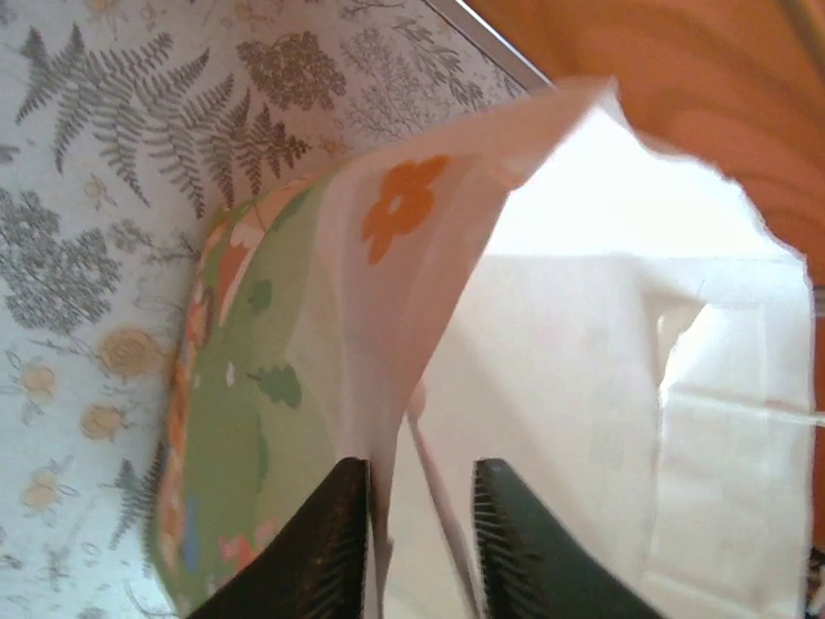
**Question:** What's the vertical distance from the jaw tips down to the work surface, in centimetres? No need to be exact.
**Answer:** 24 cm

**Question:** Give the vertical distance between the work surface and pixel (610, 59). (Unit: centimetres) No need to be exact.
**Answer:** 5 cm

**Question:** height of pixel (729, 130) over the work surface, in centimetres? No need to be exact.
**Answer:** 9 cm

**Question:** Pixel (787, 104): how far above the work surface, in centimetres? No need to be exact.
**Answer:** 14 cm

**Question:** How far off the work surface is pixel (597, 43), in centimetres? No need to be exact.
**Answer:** 5 cm

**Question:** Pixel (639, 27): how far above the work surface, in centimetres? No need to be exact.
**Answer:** 8 cm

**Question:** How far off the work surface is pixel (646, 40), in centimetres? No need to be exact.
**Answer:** 8 cm

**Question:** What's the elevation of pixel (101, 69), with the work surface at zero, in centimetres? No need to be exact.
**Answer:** 0 cm

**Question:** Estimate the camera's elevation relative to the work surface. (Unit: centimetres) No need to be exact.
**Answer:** 32 cm

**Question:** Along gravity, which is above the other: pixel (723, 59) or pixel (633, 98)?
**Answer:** Pixel (723, 59)

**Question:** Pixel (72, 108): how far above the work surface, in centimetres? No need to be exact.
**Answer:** 0 cm

